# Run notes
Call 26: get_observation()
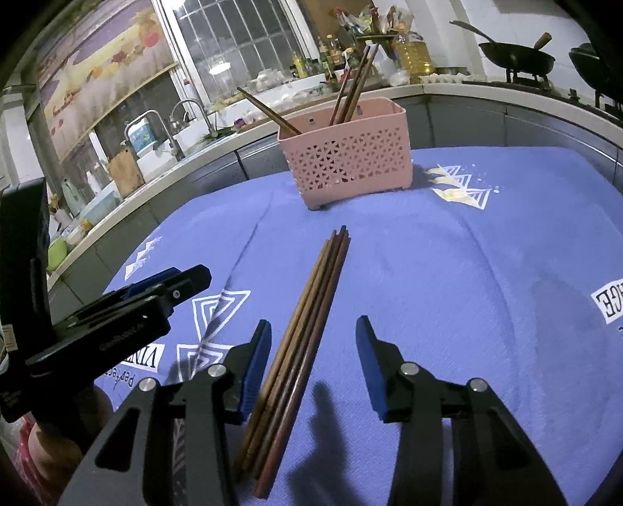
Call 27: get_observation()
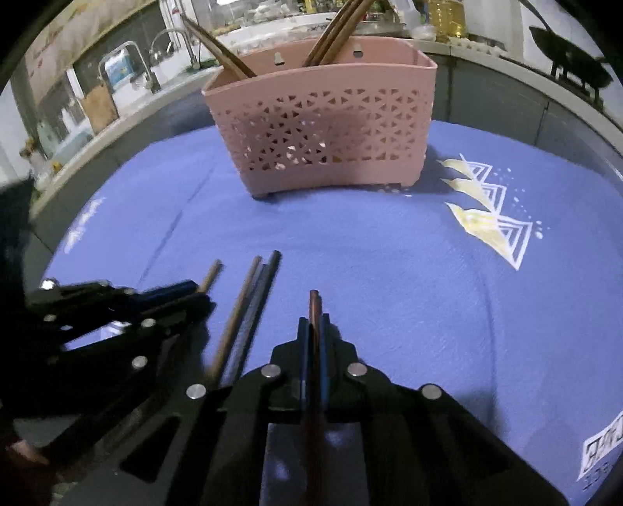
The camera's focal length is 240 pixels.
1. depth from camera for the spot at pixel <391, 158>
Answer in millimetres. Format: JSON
{"estimate_mm": 163}
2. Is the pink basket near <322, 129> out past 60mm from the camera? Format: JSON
{"estimate": true}
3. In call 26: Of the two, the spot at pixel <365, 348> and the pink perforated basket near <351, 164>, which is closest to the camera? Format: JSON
{"estimate": "spot at pixel <365, 348>"}
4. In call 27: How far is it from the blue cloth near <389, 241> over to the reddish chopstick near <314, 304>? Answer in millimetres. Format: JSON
{"estimate_mm": 67}
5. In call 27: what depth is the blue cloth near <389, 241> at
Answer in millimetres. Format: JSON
{"estimate_mm": 155}
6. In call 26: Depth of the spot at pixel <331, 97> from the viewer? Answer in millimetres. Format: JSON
{"estimate_mm": 711}
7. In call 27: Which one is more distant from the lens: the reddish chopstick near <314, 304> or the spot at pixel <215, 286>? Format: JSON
{"estimate": "spot at pixel <215, 286>"}
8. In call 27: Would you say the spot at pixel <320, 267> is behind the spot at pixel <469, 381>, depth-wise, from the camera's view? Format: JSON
{"estimate": true}
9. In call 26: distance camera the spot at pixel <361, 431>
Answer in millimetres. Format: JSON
{"estimate_mm": 119}
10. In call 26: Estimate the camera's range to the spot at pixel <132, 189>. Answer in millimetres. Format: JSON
{"estimate_mm": 1039}
